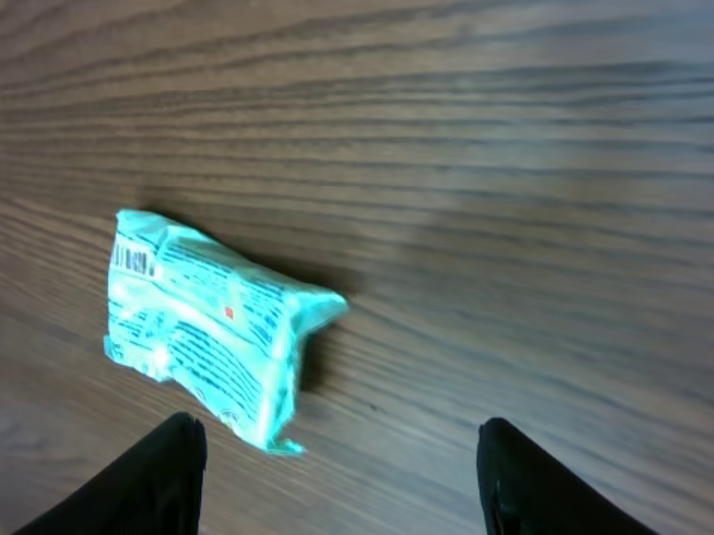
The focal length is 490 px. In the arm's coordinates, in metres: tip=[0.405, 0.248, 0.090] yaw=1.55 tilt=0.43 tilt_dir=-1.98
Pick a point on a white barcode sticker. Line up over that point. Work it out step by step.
White barcode sticker: at (134, 257)
Going straight down, the gripper lands at: (454, 294)
Offset right in the picture ~ -0.133 m
Offset up in the picture ~ 0.005 m
Picture right, in the arm's axes = (cos(yaw), sin(yaw)) = (cos(1.55), sin(1.55)) = (0.021, 1.000)
Picture up, in the arm's axes = (-sin(yaw), cos(yaw)) = (-1.000, 0.021)
Move = offset right * picture right + offset up * picture up = -0.133 * (0.021, 1.000) + 0.005 * (-1.000, 0.021) = (-0.008, -0.133) m
Target = tip + move = (0.405, 0.248) + (-0.008, -0.133) = (0.397, 0.115) m
Length of the move = sqrt((-0.008)**2 + (-0.133)**2) = 0.133 m
Already lined up (within 0.02 m)? 0.133 >= 0.02, so no
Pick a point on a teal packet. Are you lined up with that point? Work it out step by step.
Teal packet: at (214, 317)
Going straight down, the gripper lands at: (454, 294)
Offset right in the picture ~ -0.088 m
Offset up in the picture ~ -0.013 m
Picture right, in the arm's axes = (cos(yaw), sin(yaw)) = (cos(1.55), sin(1.55)) = (0.021, 1.000)
Picture up, in the arm's axes = (-sin(yaw), cos(yaw)) = (-1.000, 0.021)
Move = offset right * picture right + offset up * picture up = -0.088 * (0.021, 1.000) + (-0.013) * (-1.000, 0.021) = (0.011, -0.088) m
Target = tip + move = (0.405, 0.248) + (0.011, -0.088) = (0.416, 0.160) m
Length of the move = sqrt(0.011**2 + (-0.088)**2) = 0.089 m
Lined up (within 0.02 m)? 0.089 >= 0.02, so no
